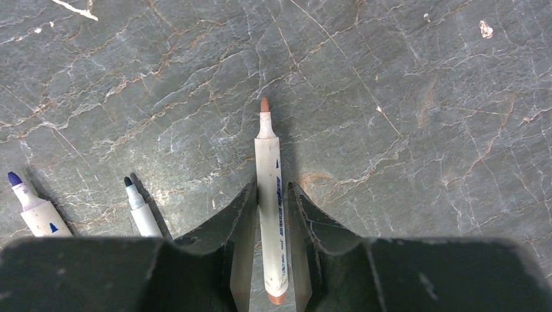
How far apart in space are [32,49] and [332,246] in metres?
0.164

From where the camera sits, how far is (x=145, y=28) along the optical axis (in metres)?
0.137

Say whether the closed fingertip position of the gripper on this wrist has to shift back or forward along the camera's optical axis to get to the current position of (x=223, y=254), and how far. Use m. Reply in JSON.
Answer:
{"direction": "back", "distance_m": 0.093}

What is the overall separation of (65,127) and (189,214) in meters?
0.077

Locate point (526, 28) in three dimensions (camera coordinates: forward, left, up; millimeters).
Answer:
(152, -137, 70)

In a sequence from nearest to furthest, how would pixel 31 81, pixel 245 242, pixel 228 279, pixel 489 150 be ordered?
pixel 228 279 → pixel 245 242 → pixel 31 81 → pixel 489 150

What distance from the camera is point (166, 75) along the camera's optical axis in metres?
0.141

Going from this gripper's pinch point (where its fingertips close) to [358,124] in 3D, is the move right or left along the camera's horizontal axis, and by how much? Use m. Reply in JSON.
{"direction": "right", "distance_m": 0.047}

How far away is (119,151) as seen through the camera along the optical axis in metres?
0.145

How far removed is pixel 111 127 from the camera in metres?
0.143

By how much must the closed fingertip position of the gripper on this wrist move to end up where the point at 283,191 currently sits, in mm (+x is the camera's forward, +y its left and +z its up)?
(6, -7, -2)

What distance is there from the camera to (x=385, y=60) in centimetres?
14.9

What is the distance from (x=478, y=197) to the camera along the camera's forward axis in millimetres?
166

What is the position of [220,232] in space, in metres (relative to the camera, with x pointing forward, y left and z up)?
(0.082, 0.016, -0.022)

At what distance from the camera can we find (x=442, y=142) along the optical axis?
15.8cm

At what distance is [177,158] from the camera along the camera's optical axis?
0.487 ft

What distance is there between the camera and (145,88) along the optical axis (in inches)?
5.57

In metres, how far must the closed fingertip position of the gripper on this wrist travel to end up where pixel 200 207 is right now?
0.040

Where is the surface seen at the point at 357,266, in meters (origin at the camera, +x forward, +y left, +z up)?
(0.037, -0.011, -0.014)

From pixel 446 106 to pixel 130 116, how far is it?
170mm

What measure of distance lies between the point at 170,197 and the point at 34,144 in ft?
0.237

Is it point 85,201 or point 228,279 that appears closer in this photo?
point 228,279

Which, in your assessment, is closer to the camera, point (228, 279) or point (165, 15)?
point (228, 279)

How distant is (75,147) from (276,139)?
0.103 meters

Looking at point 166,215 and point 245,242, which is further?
point 166,215

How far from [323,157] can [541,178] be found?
0.440 ft

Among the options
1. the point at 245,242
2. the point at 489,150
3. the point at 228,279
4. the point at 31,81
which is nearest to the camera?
the point at 228,279
